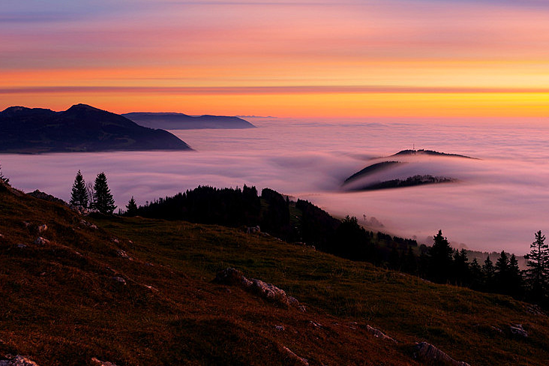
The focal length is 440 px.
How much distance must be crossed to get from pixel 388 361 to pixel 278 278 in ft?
59.3

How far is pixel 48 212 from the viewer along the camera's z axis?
33.5m

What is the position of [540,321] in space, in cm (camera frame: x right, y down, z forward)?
(2072, 1079, 3389)

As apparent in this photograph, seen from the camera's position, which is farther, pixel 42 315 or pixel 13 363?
pixel 42 315

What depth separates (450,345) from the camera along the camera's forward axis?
26381 millimetres

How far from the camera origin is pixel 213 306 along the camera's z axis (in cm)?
2068

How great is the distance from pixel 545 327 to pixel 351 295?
14.6 m

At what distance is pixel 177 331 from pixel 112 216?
46265mm

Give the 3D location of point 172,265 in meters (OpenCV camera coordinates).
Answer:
(-7.85, 6.38, 34.21)

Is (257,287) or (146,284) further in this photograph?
(257,287)

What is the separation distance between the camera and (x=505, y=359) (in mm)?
25407

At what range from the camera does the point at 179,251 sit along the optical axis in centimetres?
4055

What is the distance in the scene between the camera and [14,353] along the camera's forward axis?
10347 mm

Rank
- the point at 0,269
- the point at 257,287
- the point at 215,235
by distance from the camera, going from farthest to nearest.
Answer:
the point at 215,235 → the point at 257,287 → the point at 0,269

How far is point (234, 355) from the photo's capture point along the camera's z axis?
43.6ft

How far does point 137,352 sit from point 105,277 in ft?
27.2

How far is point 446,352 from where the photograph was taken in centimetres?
2527

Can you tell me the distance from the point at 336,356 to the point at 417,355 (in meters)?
6.18

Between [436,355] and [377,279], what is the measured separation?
18.6 meters

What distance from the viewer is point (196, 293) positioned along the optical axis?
74.7 ft

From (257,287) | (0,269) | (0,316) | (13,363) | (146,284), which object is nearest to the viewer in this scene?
(13,363)

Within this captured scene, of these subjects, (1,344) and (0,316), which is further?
(0,316)

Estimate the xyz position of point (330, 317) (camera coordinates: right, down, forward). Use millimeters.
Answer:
(3379, 8097, 26537)
